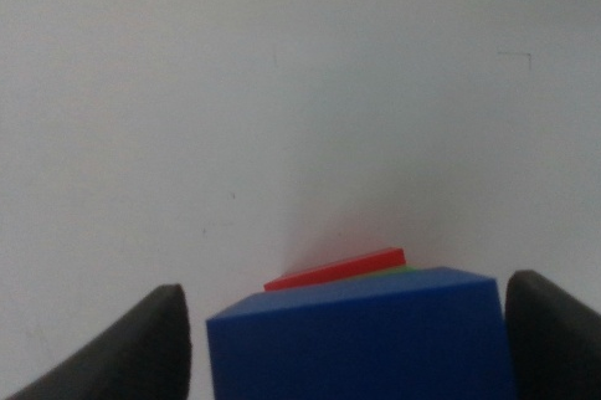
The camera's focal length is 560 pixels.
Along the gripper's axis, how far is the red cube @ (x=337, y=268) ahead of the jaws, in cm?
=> ~11.0 centimeters
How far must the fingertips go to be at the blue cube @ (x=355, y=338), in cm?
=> ~2.5 centimeters
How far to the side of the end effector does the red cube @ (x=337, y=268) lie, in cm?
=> Left 0.3 centimeters
